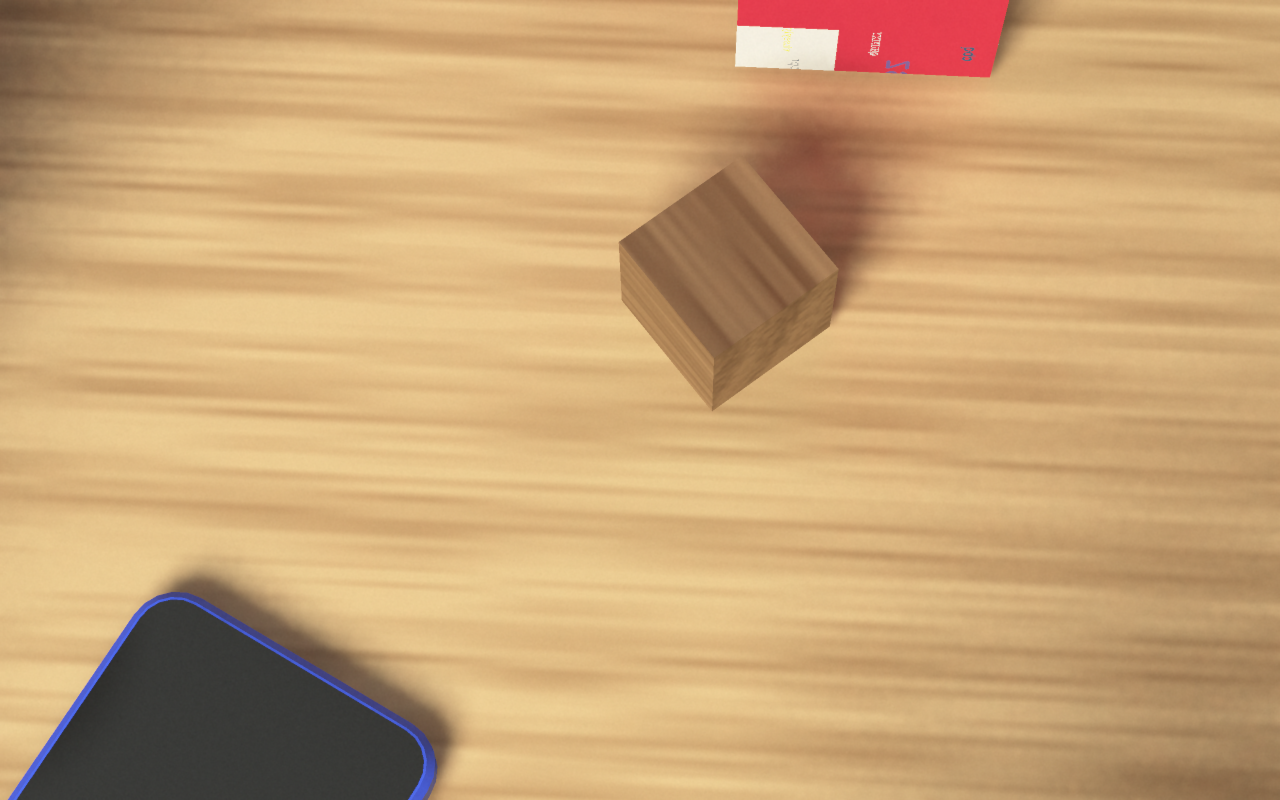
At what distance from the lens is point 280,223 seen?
0.56 m

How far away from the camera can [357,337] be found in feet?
1.79

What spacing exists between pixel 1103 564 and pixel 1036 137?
0.10 m

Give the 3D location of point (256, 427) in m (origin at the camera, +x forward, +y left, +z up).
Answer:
(0.539, 0.079, -0.006)

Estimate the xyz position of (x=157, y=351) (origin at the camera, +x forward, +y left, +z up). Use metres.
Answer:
(0.545, 0.101, 0.010)

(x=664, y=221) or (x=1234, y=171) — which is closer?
(x=664, y=221)

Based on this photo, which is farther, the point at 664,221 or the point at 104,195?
the point at 104,195

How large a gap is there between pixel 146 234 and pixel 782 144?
13.7 cm

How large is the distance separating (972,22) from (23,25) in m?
0.21

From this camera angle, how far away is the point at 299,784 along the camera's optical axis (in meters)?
0.51

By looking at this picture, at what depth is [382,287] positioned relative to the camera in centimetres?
54.9

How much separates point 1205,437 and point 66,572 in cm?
23.5

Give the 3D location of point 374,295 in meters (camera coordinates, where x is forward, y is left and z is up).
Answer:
(0.549, 0.056, 0.022)

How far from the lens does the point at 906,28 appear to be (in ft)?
1.79

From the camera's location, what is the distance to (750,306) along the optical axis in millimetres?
513

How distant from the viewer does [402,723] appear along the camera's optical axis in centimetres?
51.0

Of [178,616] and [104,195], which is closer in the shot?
[178,616]

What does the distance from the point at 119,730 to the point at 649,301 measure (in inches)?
5.32

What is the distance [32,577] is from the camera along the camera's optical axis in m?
0.53

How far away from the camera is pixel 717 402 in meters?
0.54

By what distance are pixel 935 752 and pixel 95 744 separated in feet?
0.54
